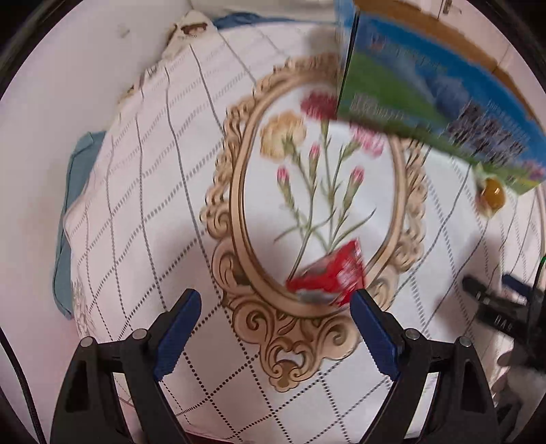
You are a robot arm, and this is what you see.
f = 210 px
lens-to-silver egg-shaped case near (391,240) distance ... Not found
can see the patterned tablecloth ... Yes
distance from camera to pixel (320,321) ... 16.4 centimeters
estimated depth of the box near (426,95) ... 10.4 centimeters
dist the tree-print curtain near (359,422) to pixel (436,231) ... Tree-print curtain not visible
small red snack packet position in the image ... (329,276)
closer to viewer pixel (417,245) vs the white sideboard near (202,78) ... No white sideboard in view
depth to pixel (374,238) ... 16.8 centimeters
